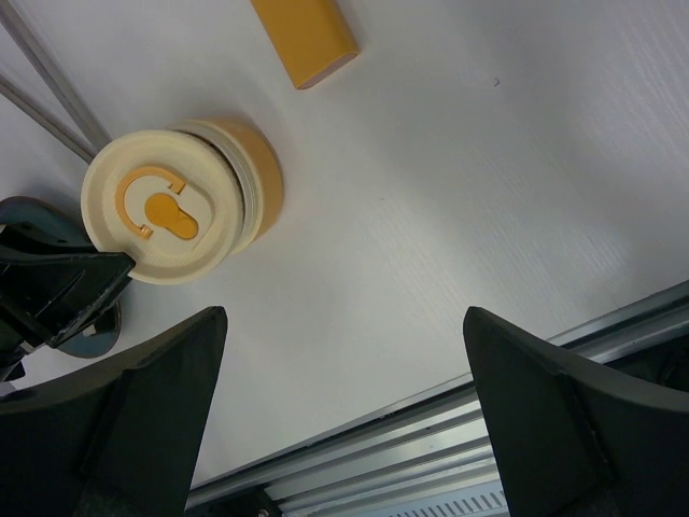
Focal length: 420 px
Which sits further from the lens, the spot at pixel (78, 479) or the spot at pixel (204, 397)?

the spot at pixel (204, 397)

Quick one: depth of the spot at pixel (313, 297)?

40.8 cm

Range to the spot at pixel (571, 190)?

29.2 cm

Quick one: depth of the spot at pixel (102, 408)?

7.5 cm

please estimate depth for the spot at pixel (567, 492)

8.2 cm

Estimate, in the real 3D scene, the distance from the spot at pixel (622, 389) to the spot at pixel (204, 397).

10.9 cm

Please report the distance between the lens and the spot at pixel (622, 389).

7.6 cm

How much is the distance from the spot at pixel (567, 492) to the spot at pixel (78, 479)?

8.9 cm

